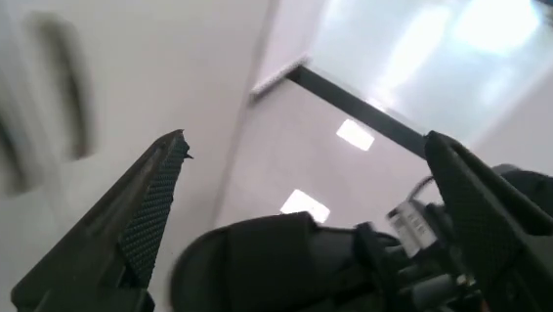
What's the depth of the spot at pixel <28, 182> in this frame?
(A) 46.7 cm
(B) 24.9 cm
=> B
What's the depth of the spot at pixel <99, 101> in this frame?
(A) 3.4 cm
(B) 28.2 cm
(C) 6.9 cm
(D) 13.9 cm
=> B
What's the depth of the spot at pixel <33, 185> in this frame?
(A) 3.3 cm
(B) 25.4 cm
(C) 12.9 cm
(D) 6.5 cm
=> B
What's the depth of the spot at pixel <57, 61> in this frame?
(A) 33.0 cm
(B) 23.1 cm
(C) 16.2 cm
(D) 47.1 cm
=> B
